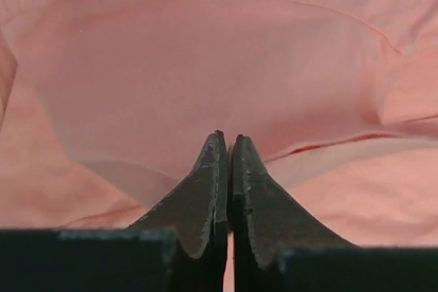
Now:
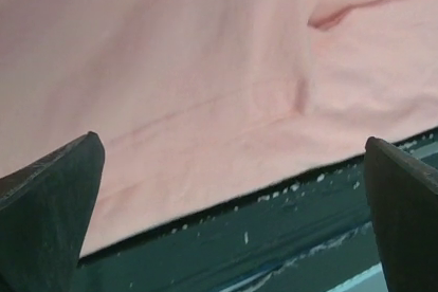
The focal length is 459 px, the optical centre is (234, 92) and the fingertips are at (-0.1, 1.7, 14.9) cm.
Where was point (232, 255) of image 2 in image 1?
out of view
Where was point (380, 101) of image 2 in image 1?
[406, 213]
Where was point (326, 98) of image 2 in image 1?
[352, 206]
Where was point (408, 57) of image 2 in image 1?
[434, 174]
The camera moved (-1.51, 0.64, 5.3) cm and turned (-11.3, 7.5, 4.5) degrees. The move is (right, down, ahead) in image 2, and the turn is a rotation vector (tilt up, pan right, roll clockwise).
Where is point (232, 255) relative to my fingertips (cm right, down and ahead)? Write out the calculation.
Match in image 1: out of view, so can't triangulate
Depth by eye: about 31.6 cm
Right of the camera = (x - centre x) * depth / focal length = (232 - 234) * 31.6 / 459 = -0.1 cm
Down from the camera = (y - centre y) * depth / focal length = (255 - 92) * 31.6 / 459 = 11.2 cm
From the fingertips = (right, down, depth) - fingertips = (-0.1, 11.2, 31.6) - (-0.1, 1.7, 14.9) = (0.0, 9.5, 16.7) cm
Between the fingers? no
